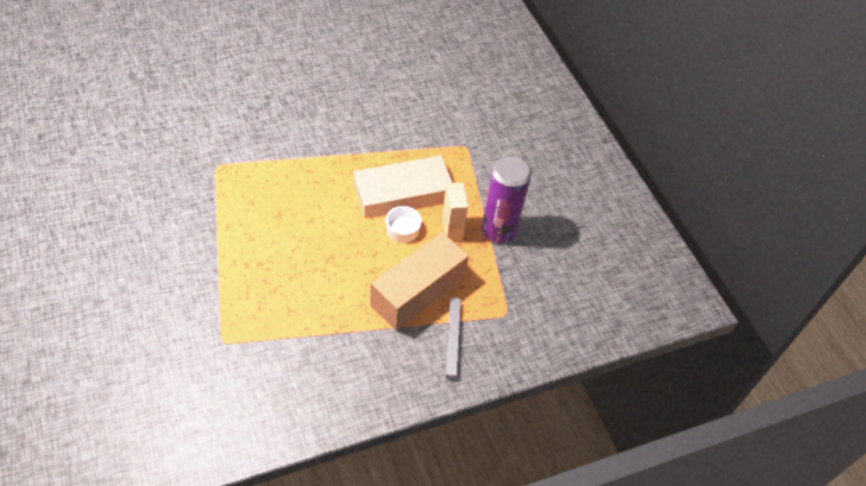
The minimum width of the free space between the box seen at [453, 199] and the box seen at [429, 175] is 0.027 m.
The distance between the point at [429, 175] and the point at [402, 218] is 0.078 m.
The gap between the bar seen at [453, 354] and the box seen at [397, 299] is 0.014 m.
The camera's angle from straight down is 37 deg.
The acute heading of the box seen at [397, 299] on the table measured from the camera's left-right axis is 43 deg.
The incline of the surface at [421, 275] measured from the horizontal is 0 deg.
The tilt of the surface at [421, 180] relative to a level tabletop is 0 deg.
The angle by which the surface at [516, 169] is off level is 0 deg.
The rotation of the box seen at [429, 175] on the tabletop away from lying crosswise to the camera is 17 deg.
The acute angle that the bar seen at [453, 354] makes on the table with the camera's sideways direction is 87 deg.
